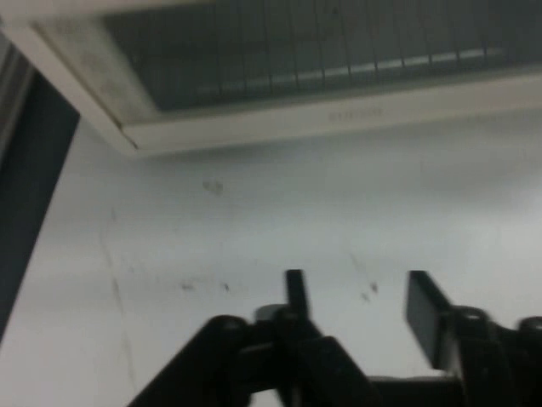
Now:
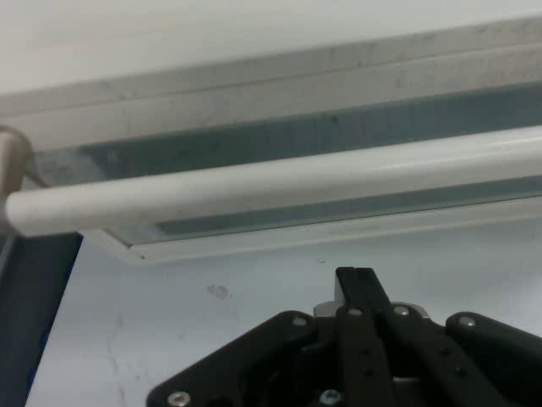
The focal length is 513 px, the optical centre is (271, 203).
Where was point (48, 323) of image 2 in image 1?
[39, 220]
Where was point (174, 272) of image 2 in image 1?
[169, 168]
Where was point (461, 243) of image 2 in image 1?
[466, 136]
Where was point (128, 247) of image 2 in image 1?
[120, 127]
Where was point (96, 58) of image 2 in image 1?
out of view
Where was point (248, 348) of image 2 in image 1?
on the gripper
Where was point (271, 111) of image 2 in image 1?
out of view
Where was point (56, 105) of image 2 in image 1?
out of view
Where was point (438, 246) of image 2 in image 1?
[443, 139]
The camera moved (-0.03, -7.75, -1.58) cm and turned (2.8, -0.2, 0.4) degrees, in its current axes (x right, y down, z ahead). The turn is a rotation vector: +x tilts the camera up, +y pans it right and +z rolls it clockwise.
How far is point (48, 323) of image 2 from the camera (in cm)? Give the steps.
Same point in image 1: (39, 220)
Lens distortion: small
With the camera's turn undone = (39, 220) rotated by (-2.8, 0.2, -0.4) degrees = (41, 247)
Disparity in y = 247 - 323 = -76 px
Pixels from centre = 247 - 203 = 44 px
Depth = (focal length * move down - pixels from centre * move ahead) / disparity = (513 * (-7.75) - 44 * (-1.58)) / (-76) = (-3975.75 - (-69.52)) / (-76) = -3906.23 / (-76) = 51.4 cm
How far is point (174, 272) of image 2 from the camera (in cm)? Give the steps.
Same point in image 1: (169, 168)
Lens distortion: small
With the camera's turn undone = (169, 168) rotated by (-2.8, 0.2, -0.4) degrees = (171, 194)
Disparity in y = 194 - 272 = -78 px
Pixels from centre = 194 - 203 = -9 px
Depth = (focal length * move down - pixels from centre * move ahead) / disparity = (513 * (-7.75) - (-9) * (-1.58)) / (-78) = (-3975.75 - 14.22) / (-78) = -3989.97 / (-78) = 51.2 cm
